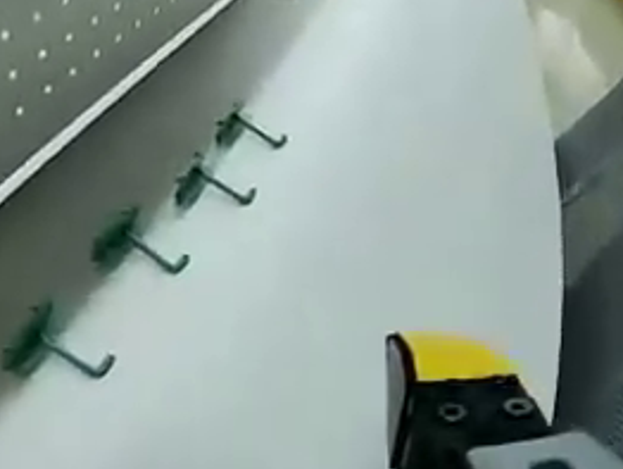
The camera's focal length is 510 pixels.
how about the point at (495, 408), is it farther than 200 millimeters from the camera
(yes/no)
no
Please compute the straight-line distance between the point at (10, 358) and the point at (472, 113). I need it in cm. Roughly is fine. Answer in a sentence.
From the point at (10, 358) to the point at (472, 113) it is 40 centimeters.
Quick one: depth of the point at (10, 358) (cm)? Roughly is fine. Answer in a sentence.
The point at (10, 358) has a depth from the camera of 21 centimeters.
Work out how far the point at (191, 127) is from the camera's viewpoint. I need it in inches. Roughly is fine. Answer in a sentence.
The point at (191, 127) is at a depth of 14 inches.
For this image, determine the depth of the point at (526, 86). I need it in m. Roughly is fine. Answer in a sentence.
Seen from the camera, the point at (526, 86) lies at a depth of 0.49 meters.
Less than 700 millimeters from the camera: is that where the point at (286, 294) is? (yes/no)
yes
